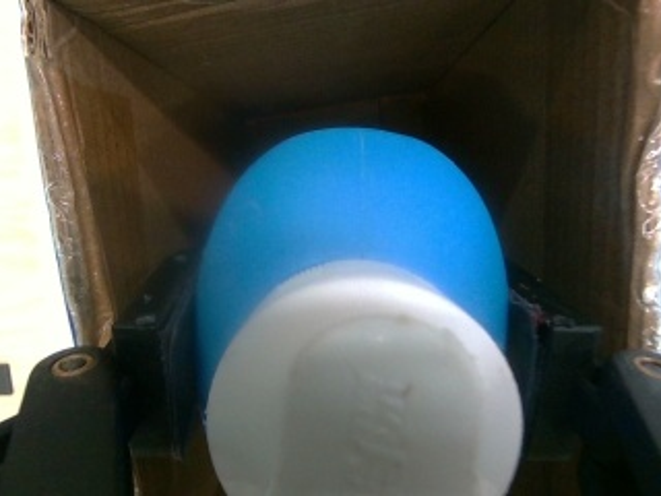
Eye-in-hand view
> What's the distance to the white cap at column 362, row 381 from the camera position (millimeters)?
58
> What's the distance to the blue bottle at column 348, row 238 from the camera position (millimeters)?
73
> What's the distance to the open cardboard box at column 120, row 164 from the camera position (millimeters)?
89
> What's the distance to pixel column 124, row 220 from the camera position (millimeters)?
91
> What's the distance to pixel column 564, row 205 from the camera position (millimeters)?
97
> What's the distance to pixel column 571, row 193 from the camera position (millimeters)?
94
